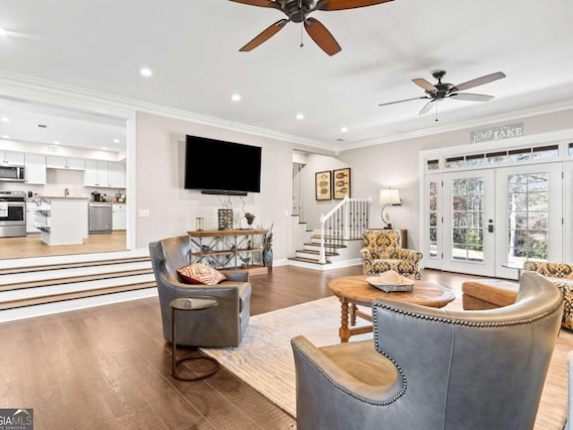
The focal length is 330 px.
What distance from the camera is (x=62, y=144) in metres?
9.38

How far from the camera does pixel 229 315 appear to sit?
2.82 metres

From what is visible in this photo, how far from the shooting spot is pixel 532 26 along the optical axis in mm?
3124

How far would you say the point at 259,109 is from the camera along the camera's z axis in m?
5.72

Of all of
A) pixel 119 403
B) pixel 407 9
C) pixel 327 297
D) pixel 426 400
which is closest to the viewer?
pixel 426 400

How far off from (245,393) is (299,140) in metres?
6.33

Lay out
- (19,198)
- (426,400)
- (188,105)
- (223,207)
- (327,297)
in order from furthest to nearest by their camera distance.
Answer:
(19,198), (223,207), (188,105), (327,297), (426,400)

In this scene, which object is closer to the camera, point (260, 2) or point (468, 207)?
point (260, 2)

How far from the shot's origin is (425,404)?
940 millimetres

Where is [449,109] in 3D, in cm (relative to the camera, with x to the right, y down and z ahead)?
(284, -184, 565)

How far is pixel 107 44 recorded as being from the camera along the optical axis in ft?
11.6

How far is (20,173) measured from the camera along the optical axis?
8901 mm

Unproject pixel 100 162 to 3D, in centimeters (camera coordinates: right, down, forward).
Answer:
(-579, -163, 1026)

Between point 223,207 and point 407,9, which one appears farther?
point 223,207

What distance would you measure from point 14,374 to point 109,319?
1262 mm

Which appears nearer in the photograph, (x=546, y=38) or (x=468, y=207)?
(x=546, y=38)

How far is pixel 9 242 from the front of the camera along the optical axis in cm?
737

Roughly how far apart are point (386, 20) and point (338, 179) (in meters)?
5.73

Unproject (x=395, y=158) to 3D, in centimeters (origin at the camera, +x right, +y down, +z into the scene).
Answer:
(250, -129, 746)

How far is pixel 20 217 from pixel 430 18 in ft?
33.6

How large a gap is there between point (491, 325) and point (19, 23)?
4.41 m

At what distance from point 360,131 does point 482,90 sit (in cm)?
268

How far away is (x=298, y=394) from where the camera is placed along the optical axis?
4.97 ft
